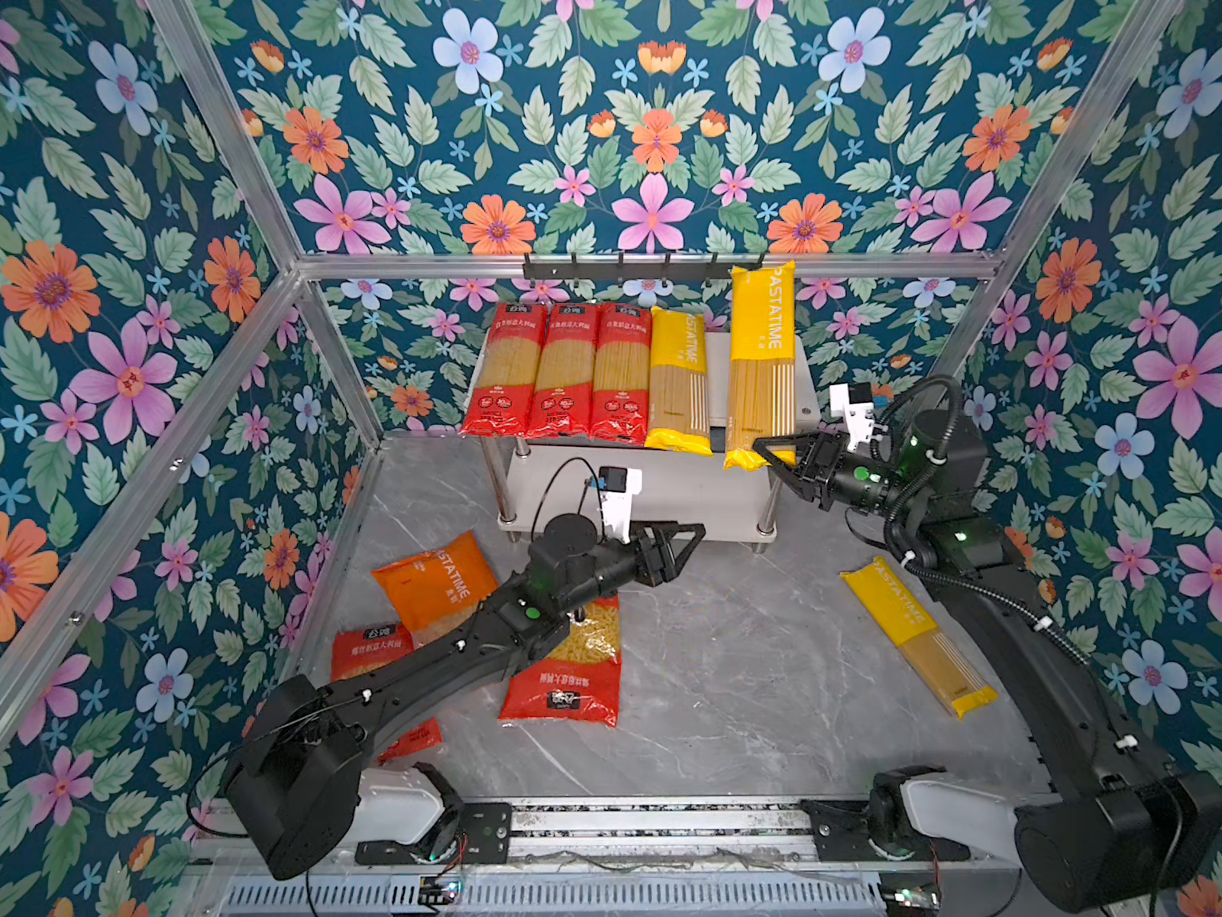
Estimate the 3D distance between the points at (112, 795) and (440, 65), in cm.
97.5
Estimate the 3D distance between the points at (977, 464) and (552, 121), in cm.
70.3
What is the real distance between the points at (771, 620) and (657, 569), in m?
0.403
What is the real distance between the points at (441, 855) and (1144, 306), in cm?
114.9
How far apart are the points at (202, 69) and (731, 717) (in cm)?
115.4
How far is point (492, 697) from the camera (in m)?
0.879
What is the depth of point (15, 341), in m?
0.534
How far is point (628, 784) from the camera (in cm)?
80.7
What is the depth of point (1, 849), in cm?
52.3
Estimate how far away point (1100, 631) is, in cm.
79.7
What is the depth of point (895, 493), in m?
0.583
